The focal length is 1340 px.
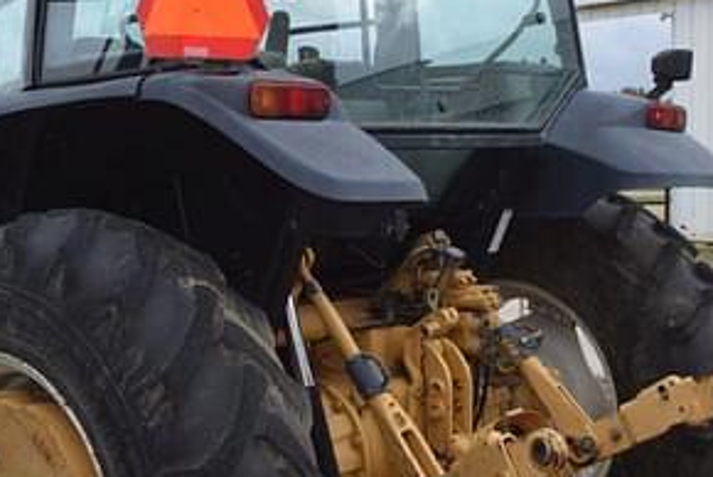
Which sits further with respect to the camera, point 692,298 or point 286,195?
point 692,298

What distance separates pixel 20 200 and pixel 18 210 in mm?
32

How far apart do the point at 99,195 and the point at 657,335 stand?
1608mm

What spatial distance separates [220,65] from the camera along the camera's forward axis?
2.83 meters

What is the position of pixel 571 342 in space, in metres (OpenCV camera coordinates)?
(0.64, 0.31, 4.04)

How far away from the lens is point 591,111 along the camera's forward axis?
3738 millimetres

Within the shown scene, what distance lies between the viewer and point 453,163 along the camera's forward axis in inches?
142

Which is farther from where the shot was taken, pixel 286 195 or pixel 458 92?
pixel 458 92

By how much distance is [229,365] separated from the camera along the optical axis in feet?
8.48

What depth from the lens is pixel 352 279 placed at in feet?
12.2

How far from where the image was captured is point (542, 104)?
383 cm

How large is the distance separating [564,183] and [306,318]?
90 cm

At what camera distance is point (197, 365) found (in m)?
2.59

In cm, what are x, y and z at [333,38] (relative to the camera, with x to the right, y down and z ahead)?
(-6, -51, 336)

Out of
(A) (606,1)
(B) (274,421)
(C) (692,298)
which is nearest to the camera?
(B) (274,421)

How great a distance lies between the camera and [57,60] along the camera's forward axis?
11.1 feet

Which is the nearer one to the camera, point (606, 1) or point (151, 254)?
point (151, 254)

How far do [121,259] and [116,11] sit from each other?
872 millimetres

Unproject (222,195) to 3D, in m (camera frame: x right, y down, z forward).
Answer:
(-0.30, -0.10, 3.02)

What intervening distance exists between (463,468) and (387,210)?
626 millimetres

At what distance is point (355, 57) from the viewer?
3.41 meters

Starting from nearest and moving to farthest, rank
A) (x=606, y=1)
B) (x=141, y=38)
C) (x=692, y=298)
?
1. (x=141, y=38)
2. (x=692, y=298)
3. (x=606, y=1)

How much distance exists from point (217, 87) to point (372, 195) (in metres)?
0.41
